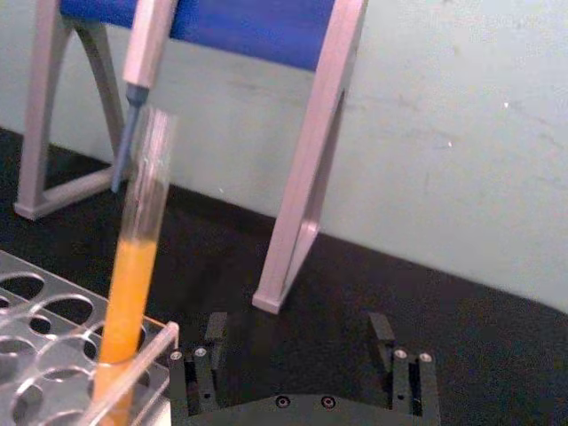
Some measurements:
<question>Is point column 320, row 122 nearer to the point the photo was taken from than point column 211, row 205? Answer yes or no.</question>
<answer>Yes.</answer>
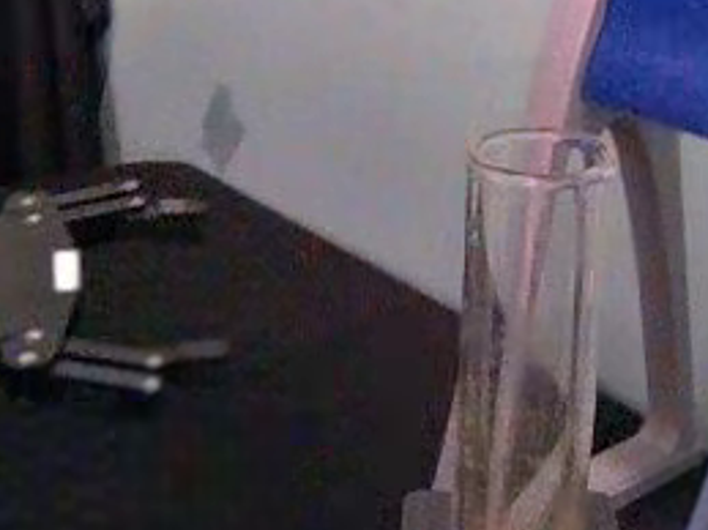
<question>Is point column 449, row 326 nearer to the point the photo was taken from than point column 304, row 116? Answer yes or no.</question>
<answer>Yes.</answer>
